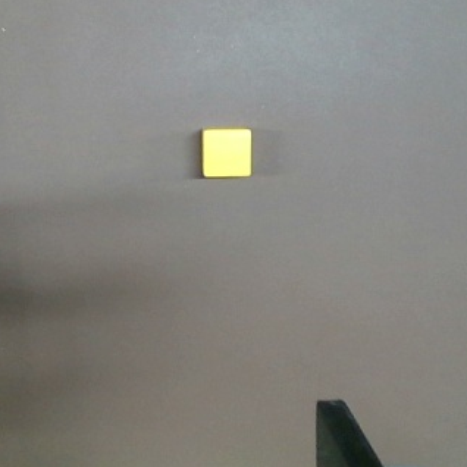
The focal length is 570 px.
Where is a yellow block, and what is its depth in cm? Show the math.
Position in the image: (228, 147)
Opposite edges: (227, 128), (227, 176)
Size in pixels = 176 - 128 = 48 px
True size ≈ 5.4 cm
Depth = focal length × true size / size in pixels = 570 × 5.4 / 48 = 64.1 cm
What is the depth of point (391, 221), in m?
0.670
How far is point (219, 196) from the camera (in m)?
0.664
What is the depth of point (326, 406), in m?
0.149
